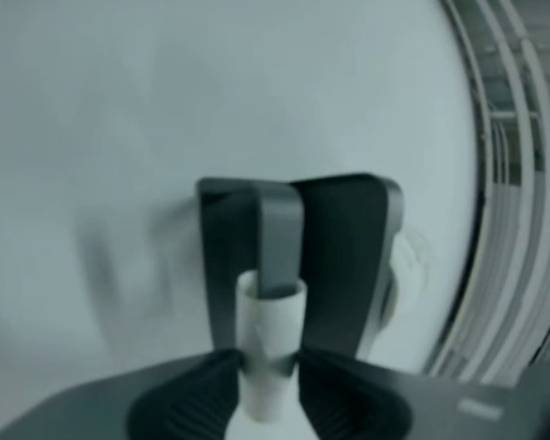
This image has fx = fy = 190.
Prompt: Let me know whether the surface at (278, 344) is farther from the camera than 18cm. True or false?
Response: False.

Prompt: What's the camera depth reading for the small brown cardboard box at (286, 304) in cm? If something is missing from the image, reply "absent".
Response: absent

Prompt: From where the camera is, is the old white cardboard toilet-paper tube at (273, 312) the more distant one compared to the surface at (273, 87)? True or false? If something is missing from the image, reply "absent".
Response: False.

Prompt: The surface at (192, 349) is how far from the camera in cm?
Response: ~13.9cm.

